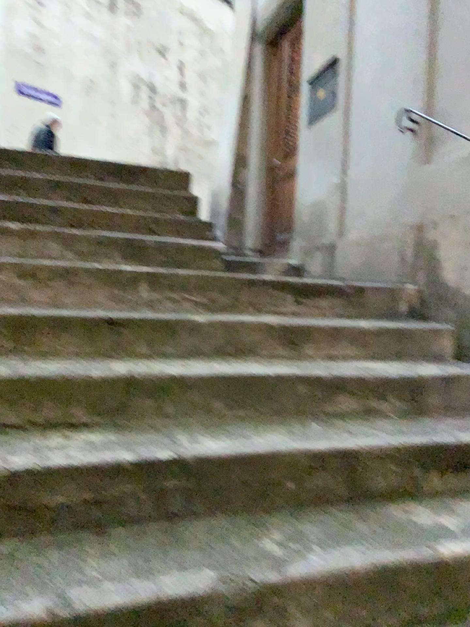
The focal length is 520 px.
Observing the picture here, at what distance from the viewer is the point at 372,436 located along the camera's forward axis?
1.65m

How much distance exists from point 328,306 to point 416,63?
61.5 inches

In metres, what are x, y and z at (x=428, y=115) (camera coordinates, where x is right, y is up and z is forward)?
(0.95, 0.93, 2.54)

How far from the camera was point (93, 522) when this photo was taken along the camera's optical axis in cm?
123

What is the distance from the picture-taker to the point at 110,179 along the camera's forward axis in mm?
3023

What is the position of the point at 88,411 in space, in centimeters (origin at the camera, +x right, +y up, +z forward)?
(-43, -31, 154)

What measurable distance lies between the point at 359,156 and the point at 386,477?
7.62ft

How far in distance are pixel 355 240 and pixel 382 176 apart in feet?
1.33

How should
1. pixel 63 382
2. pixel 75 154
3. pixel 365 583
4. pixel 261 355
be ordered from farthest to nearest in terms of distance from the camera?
pixel 75 154 → pixel 261 355 → pixel 63 382 → pixel 365 583

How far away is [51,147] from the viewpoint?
3264 mm

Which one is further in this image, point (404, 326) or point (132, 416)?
point (404, 326)

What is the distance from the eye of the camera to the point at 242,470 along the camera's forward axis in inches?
54.5

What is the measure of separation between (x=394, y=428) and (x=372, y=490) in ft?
1.17

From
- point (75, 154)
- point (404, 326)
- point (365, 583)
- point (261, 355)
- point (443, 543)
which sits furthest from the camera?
point (75, 154)

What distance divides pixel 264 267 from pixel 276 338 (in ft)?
1.81

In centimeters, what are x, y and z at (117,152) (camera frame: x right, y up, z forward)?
(-80, 106, 355)

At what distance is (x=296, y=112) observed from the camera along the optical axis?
3898 millimetres

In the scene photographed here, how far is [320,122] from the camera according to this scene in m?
3.62

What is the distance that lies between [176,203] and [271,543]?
2251 mm

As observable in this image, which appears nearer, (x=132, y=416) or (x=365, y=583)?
(x=365, y=583)

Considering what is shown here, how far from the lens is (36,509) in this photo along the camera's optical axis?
3.97 feet

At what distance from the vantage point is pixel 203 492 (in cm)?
138
